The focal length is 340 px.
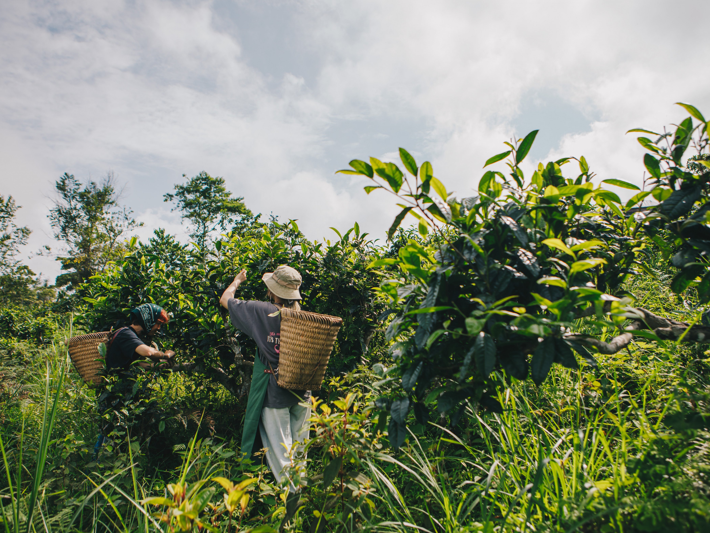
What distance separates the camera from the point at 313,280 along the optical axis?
3205 millimetres

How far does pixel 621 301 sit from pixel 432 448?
1504 millimetres

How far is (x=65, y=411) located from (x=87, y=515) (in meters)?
1.78

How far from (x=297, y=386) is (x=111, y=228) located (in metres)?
25.2

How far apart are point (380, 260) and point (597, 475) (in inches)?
56.3

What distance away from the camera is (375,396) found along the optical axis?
1.64 metres

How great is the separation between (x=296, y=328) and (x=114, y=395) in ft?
5.08

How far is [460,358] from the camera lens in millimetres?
1157

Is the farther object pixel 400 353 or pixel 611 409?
pixel 611 409

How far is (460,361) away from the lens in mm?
1162

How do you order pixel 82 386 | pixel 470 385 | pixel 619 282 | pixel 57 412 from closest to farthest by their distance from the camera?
pixel 470 385 < pixel 619 282 < pixel 57 412 < pixel 82 386

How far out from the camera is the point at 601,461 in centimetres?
150

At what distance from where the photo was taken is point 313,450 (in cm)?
228

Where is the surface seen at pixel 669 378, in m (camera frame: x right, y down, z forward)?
(1.91, 0.68, 2.10)

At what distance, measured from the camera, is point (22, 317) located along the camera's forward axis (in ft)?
34.3

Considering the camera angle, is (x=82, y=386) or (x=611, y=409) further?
(x=82, y=386)

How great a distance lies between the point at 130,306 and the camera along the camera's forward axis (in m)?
2.98

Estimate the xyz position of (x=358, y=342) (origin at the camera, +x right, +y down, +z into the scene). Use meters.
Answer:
(0.03, 0.69, 3.09)

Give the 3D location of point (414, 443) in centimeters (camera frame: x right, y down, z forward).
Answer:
(34, 101, 195)

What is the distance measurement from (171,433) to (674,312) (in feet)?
13.6

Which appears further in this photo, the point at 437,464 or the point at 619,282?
the point at 437,464

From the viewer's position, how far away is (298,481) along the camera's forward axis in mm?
1347

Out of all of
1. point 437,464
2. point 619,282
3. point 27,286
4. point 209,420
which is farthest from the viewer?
point 27,286
